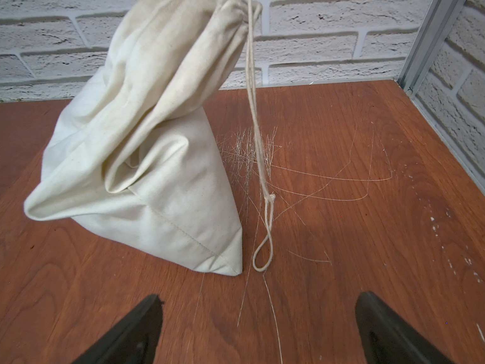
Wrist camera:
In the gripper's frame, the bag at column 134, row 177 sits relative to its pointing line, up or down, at 1.2 in up.
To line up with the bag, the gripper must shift left.
